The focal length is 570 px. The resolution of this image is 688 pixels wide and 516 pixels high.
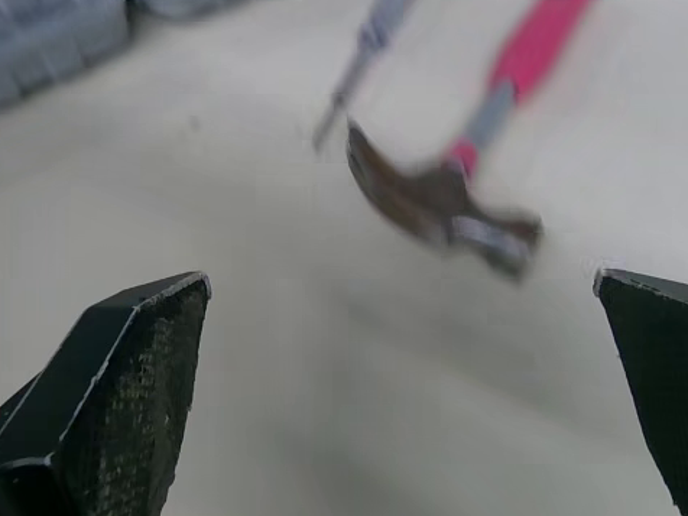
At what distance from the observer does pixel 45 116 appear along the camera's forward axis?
0.208 m

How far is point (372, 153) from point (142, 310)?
0.141 m

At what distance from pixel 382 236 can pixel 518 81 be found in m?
0.092

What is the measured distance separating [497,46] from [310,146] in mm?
99

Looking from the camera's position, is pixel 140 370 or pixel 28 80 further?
pixel 28 80

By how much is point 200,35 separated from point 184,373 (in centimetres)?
19.6

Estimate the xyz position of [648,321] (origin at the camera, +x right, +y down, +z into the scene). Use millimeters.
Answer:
(46, 10, 85)

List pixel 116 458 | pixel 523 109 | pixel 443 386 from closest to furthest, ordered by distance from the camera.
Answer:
1. pixel 116 458
2. pixel 443 386
3. pixel 523 109

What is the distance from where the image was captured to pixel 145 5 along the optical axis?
0.248 m

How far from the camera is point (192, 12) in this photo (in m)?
0.249

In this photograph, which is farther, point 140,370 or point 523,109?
point 523,109

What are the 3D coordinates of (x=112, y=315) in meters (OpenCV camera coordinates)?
(-0.028, 0.007, 0.069)

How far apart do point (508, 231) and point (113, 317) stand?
13.3cm

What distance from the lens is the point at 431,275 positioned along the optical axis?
0.170 metres

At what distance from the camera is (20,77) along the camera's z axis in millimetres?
215

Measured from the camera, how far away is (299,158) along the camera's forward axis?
19.9 cm

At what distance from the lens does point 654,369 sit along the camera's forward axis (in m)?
0.082

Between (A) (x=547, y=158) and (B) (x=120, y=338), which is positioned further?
(A) (x=547, y=158)

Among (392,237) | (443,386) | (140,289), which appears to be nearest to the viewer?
(140,289)

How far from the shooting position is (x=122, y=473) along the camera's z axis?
6.4 centimetres

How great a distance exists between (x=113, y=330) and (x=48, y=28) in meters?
0.213

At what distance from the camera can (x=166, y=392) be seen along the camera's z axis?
0.255ft

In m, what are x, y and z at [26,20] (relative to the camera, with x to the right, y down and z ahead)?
(-0.130, -0.097, 0.231)
